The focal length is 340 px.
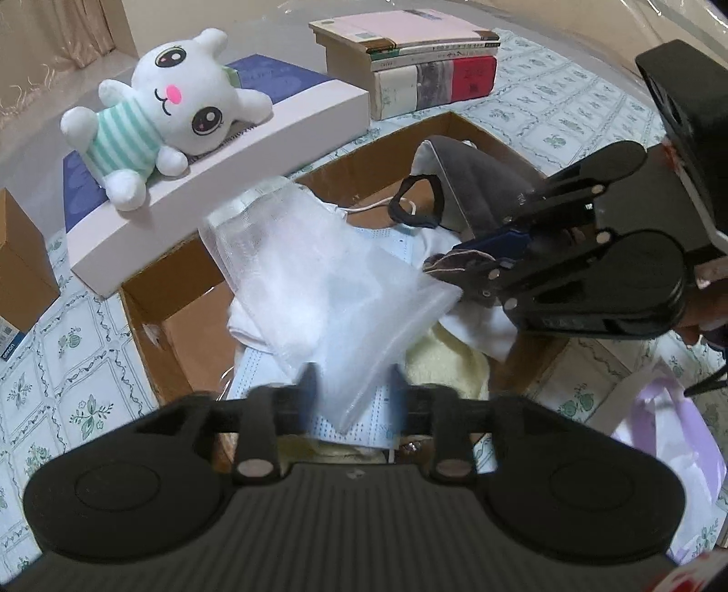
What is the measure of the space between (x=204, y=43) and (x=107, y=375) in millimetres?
320

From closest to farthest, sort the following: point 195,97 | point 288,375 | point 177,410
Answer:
point 177,410 → point 288,375 → point 195,97

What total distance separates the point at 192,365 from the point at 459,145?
261 millimetres

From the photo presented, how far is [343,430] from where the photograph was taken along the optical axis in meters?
0.15

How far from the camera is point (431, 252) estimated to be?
228 millimetres

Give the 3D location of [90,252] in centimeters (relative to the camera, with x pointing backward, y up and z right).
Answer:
(-23.3, 3.2, -23.5)

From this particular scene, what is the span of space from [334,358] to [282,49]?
688mm

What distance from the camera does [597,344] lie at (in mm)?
238

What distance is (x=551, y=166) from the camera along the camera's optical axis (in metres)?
0.35

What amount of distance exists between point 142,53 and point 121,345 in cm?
102.9

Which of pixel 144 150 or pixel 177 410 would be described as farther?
pixel 144 150

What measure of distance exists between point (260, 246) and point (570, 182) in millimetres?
189

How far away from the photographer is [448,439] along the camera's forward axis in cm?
7.0

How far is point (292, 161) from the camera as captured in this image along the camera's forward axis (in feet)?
1.10

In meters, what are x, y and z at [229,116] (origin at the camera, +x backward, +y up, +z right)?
(-0.272, 0.160, -0.117)

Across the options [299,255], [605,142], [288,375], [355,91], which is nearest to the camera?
[288,375]

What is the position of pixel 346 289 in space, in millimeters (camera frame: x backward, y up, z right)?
(-190, 0, -5)

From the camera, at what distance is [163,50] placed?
0.22m

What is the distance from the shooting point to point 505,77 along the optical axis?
1.631 ft

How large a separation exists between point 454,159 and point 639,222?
0.473 ft

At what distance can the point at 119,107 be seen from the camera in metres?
0.21

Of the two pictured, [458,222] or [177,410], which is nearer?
[177,410]

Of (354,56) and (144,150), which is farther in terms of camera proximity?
(354,56)
